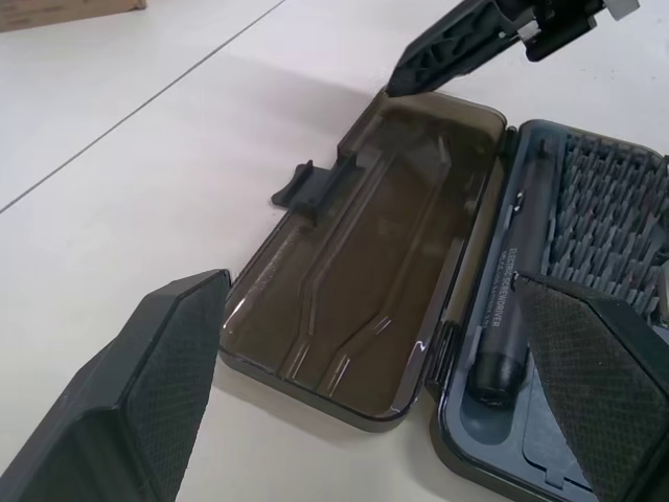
Query: Am I right that the point at column 418, row 464 is closer to the camera than the point at column 397, row 337, or not? Format: JSON
Result: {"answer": true}
Query: i need the depth for the point at column 569, row 213
Answer in cm. Format: JSON
Result: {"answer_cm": 19.6}
Query: What depth does the camera see the point at column 549, row 164 at in cm? Format: JSON
Result: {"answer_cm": 21.4}
Query: Please tell me the depth of the point at column 413, row 419 as seen from the camera. Answer in cm. Format: JSON
Result: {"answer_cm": 15.0}
Query: How far away does the point at column 471, row 341 sit from the point where this was shot in cm? Format: JSON
Result: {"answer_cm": 15.2}
